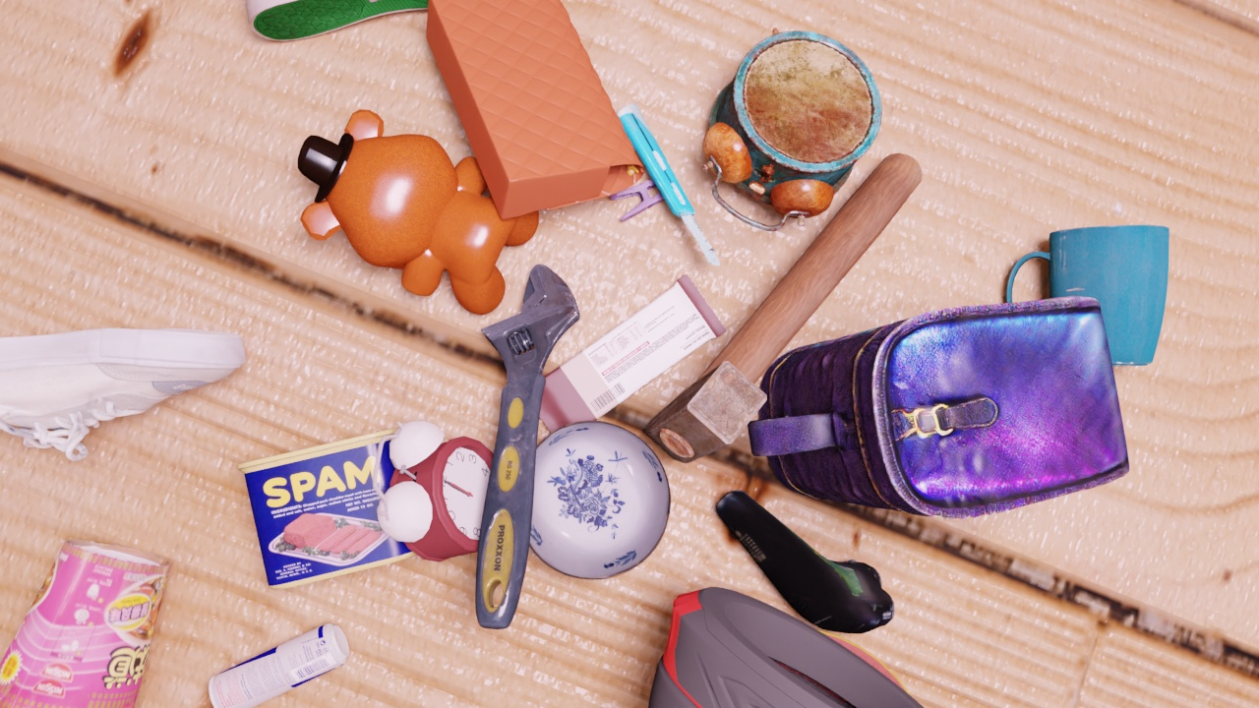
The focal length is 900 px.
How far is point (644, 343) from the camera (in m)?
0.69
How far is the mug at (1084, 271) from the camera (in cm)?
70.0
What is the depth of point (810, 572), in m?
0.66
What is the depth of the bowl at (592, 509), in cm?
67.4
